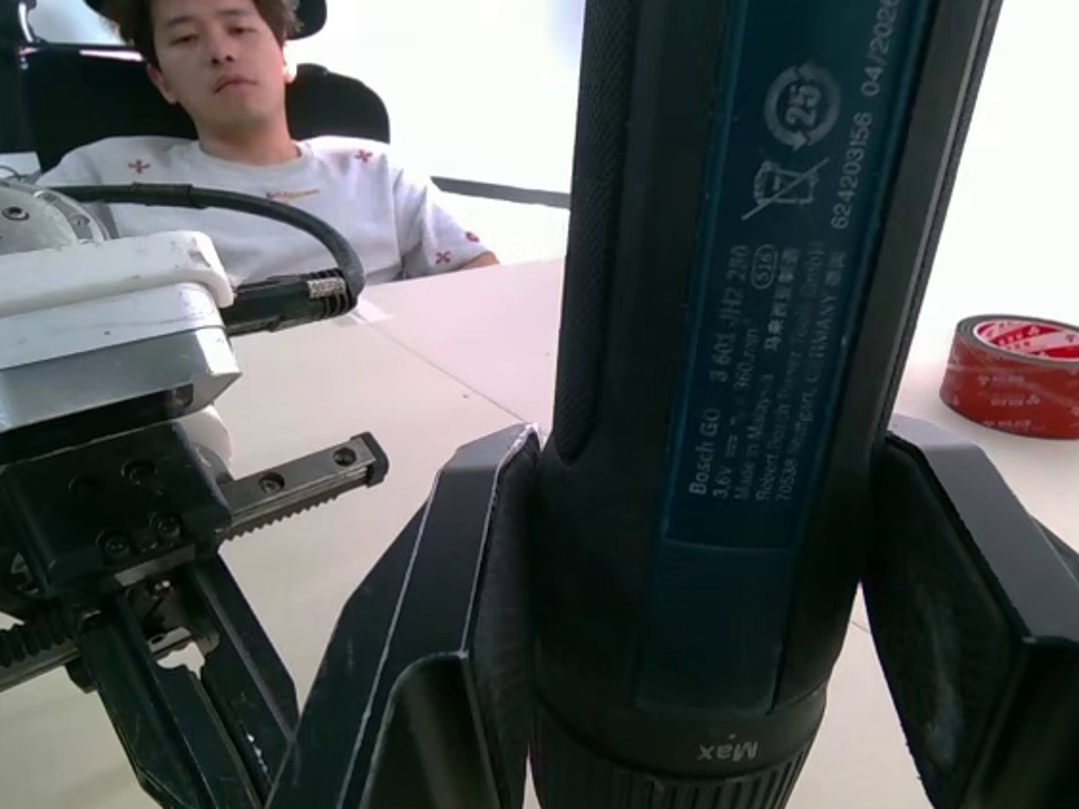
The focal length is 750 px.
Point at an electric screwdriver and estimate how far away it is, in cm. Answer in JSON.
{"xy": [775, 109], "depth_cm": 6.0}
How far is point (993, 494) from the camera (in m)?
0.068
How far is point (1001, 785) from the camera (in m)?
0.062
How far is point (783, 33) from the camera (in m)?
0.058
